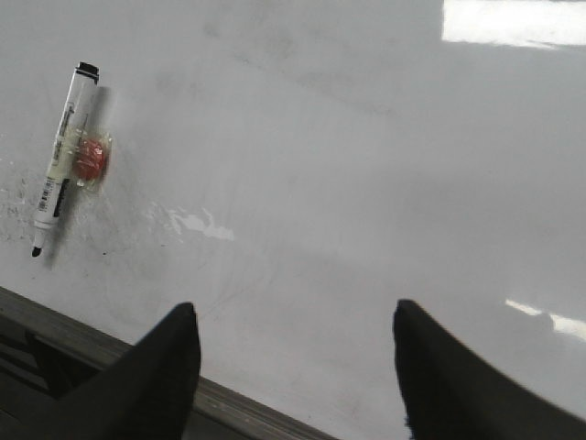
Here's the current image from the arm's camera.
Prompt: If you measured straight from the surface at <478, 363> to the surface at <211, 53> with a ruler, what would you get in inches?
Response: Roughly 10.7 inches.

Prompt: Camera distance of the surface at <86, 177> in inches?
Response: The camera is 12.9 inches from the surface at <86, 177>.

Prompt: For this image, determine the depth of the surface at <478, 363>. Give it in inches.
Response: Estimated at 3.3 inches.

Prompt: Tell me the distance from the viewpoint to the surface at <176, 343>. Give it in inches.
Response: The camera is 3.7 inches from the surface at <176, 343>.

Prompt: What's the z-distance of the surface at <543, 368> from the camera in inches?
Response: It's 8.5 inches away.

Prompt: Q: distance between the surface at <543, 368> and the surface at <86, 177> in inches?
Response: Straight line: 12.2 inches.

